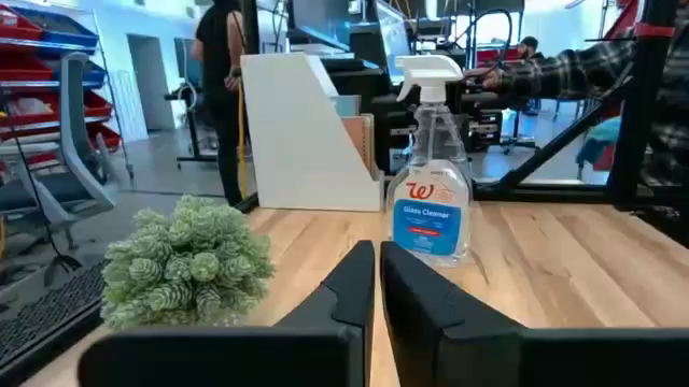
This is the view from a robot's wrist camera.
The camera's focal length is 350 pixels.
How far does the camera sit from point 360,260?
About 0.090 meters from the camera.
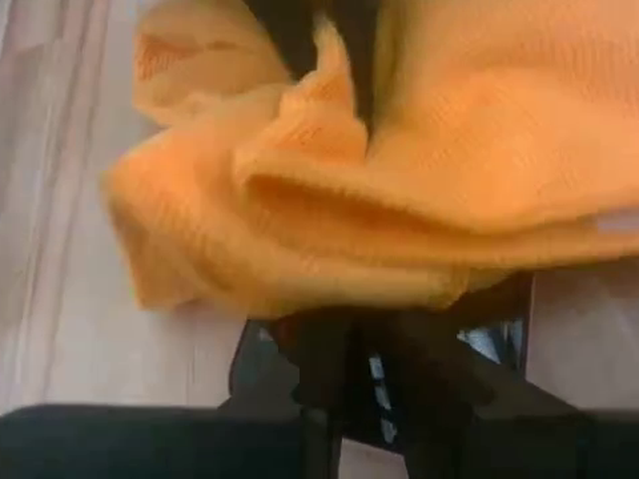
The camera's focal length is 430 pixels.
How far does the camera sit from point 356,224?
About 0.105 meters from the camera.
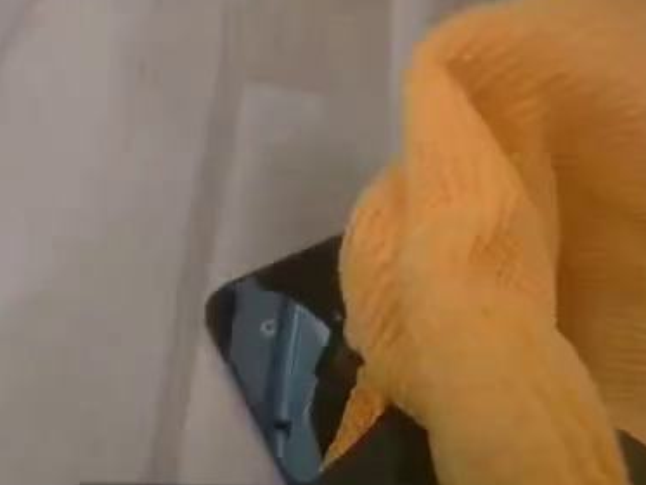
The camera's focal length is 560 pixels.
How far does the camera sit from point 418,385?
About 0.074 meters from the camera.
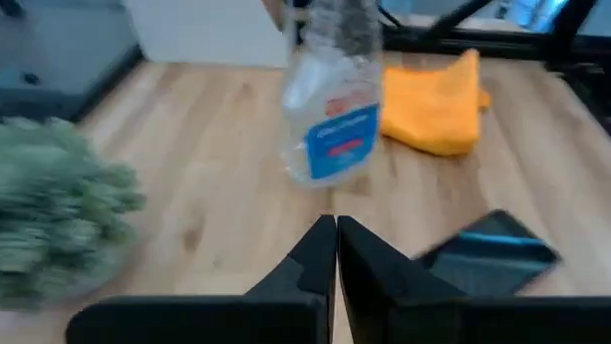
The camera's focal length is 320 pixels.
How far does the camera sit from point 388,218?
About 0.361 meters from the camera.
